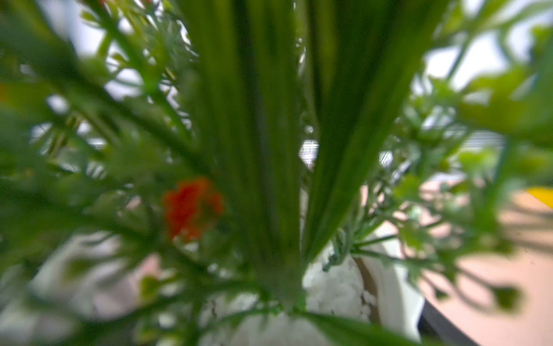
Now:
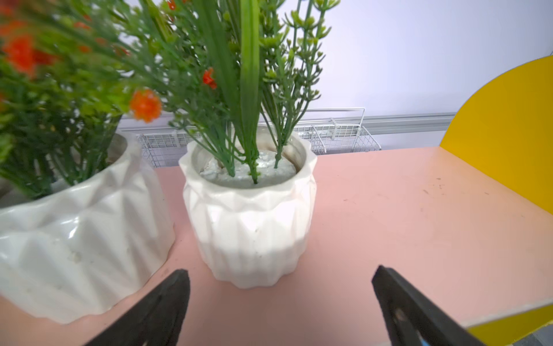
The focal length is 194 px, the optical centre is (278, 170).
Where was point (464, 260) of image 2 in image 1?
out of view
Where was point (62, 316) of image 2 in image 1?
out of view
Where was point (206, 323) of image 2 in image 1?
out of view
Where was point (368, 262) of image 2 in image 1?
out of view
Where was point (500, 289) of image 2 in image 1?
out of view
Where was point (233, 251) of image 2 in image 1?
out of view
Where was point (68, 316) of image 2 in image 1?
out of view
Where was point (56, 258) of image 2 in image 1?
out of view
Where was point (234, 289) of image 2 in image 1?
out of view
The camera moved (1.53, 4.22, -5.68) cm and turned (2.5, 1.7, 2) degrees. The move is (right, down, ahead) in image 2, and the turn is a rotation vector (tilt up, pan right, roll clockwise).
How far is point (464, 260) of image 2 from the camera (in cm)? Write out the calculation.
Match in image 1: out of view, so can't triangulate
Depth by eye ≈ 15.7 cm
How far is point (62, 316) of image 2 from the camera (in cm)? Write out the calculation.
Match in image 1: out of view, so can't triangulate
Depth by eye ≈ 11.1 cm
